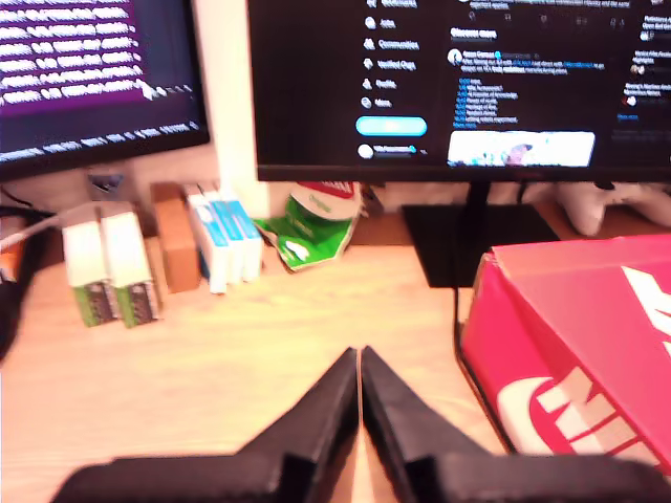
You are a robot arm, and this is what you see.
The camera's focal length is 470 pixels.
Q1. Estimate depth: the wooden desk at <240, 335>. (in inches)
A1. about 17.8 in

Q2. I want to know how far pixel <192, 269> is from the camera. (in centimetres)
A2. about 49.2 cm

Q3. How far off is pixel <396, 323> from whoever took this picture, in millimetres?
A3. about 476 mm

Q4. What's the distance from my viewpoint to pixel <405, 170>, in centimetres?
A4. about 48.7 cm

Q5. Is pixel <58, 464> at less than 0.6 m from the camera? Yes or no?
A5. yes

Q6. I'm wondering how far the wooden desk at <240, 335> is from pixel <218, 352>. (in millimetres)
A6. about 28 mm

